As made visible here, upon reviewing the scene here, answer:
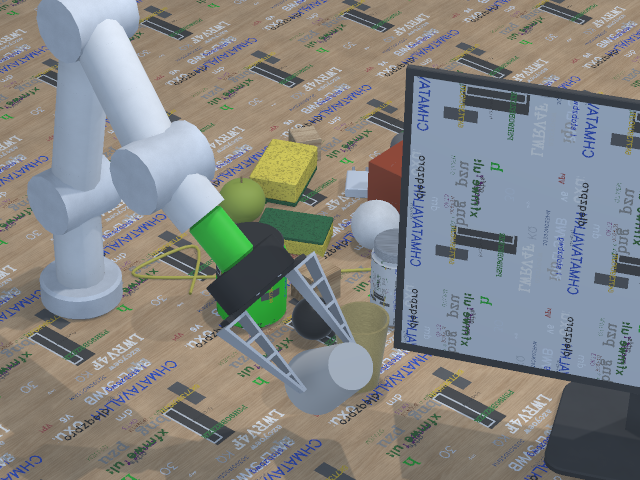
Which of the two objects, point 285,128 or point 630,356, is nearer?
point 630,356

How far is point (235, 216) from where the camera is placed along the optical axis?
2551 mm

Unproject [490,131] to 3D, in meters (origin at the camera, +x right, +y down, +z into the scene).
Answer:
(0.182, -0.116, 2.040)

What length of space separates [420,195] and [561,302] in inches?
7.90

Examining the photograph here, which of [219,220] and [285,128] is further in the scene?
[285,128]

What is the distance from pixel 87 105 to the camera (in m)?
2.22

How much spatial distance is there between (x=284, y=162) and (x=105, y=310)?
376mm

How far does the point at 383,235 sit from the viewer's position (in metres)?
2.36

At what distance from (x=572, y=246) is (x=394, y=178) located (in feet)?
1.58

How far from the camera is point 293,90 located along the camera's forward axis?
287.2 cm

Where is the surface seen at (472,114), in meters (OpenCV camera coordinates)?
(0.163, -0.134, 2.035)

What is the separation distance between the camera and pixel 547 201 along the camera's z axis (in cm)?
206.9

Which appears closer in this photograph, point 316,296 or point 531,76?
point 316,296

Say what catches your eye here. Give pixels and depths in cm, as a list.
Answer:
- sponge (300, 230): 252.0 cm

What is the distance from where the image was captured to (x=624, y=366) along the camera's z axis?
85.13 inches

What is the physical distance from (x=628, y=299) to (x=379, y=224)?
18.49 inches

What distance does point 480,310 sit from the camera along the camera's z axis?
2176 mm

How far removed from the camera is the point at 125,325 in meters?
2.39
